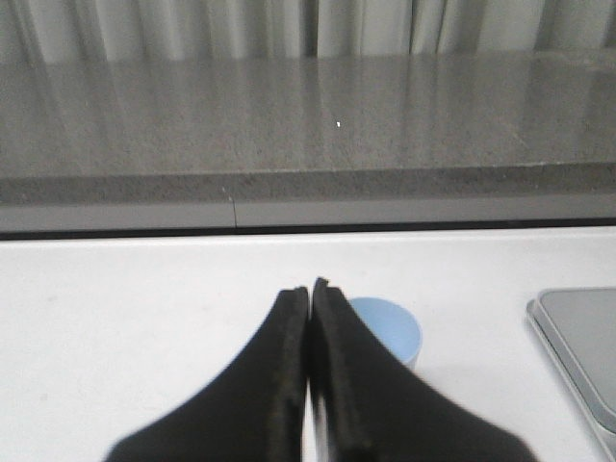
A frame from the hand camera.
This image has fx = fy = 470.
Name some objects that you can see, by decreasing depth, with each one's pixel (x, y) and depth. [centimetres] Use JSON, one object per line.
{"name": "gray metal tray", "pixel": [577, 327], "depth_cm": 41.3}
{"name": "light blue cup", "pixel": [398, 330], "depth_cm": 38.1}

